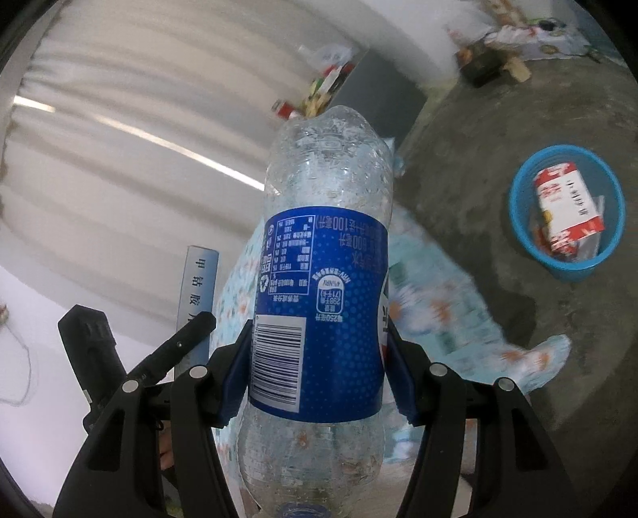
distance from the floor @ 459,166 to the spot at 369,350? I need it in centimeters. 88.4
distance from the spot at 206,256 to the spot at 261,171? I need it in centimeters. 109.3
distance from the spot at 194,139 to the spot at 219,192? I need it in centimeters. 32.1
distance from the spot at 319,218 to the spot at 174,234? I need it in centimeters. 140.8
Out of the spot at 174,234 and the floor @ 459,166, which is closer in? floor @ 459,166
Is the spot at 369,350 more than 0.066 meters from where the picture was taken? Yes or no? yes
